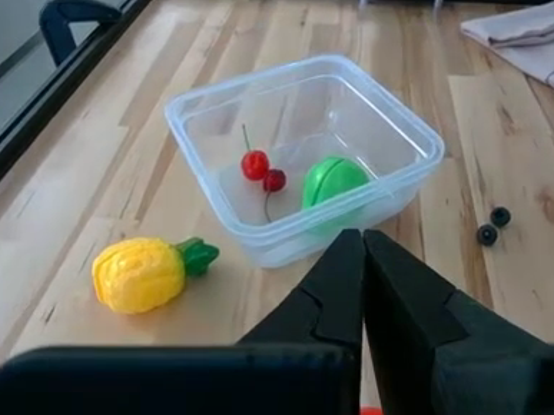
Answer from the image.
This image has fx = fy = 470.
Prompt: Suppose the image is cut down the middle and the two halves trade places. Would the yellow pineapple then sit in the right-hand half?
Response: yes

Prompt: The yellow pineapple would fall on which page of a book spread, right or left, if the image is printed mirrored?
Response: right

